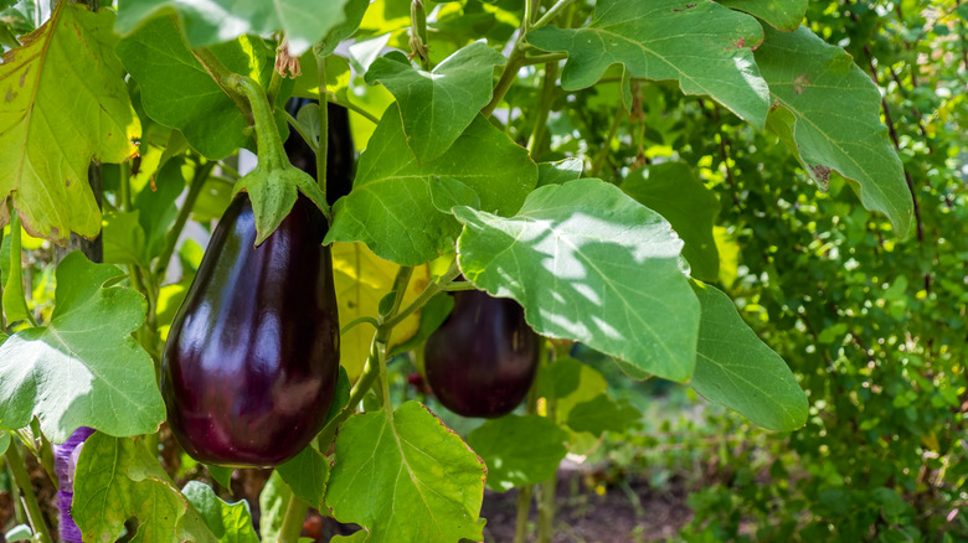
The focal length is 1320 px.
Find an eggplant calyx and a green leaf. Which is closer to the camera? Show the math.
Eggplant calyx: pixel (272, 169), depth ~ 80.4 cm
Green leaf: pixel (591, 273), depth ~ 65.9 cm
Comparison: 65.9 < 80.4
Closer: green leaf
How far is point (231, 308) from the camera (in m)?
0.786
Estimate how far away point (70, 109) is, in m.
0.875
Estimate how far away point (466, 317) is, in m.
1.125
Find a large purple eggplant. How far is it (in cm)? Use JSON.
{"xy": [256, 341], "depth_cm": 78.1}
